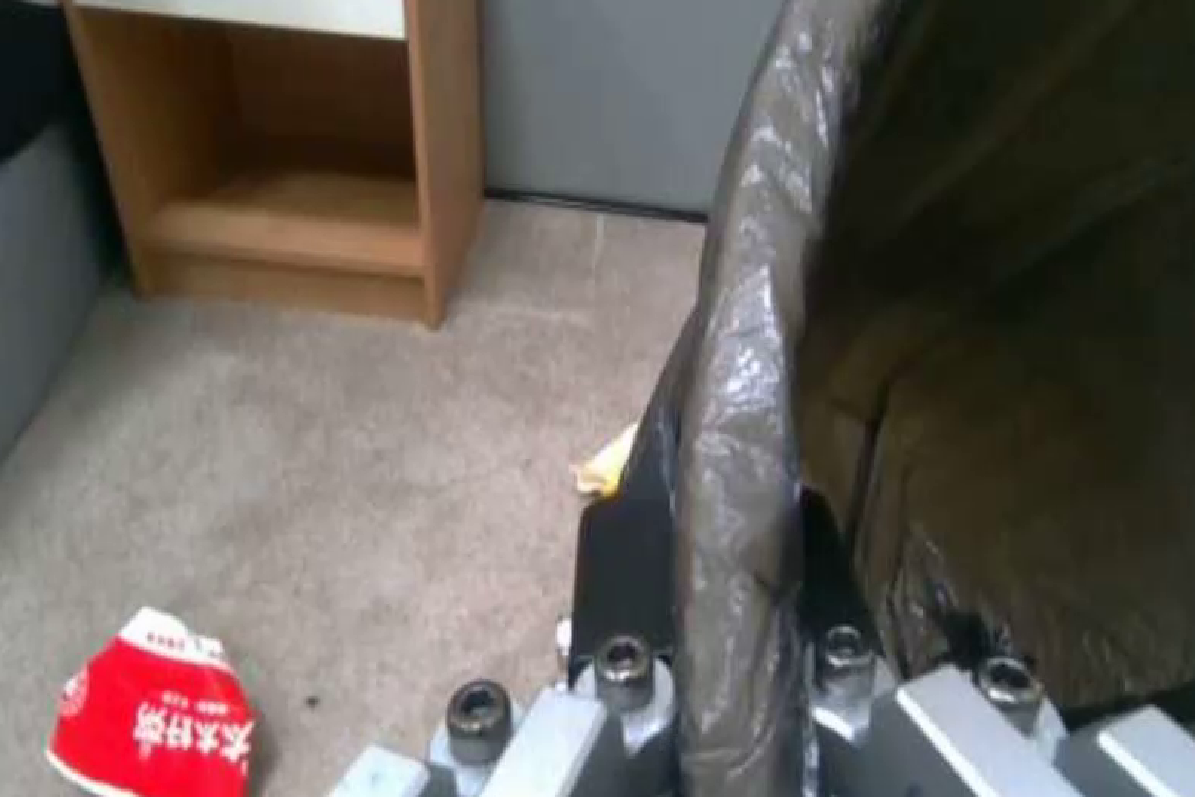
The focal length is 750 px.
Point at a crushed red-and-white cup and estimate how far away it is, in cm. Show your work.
Position in the image: (159, 738)
Opposite edges: (67, 682), (253, 748)
Apparent size = sqrt((253 - 67)^2 + (748 - 682)^2) = 197 px
True size ≈ 15.2 cm
Distance from the camera = focal length * true size / apparent size = 750 * 15.2 / 197 = 57.9 cm
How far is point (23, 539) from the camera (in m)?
0.713
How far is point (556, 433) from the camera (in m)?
0.868
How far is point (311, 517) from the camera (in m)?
0.760
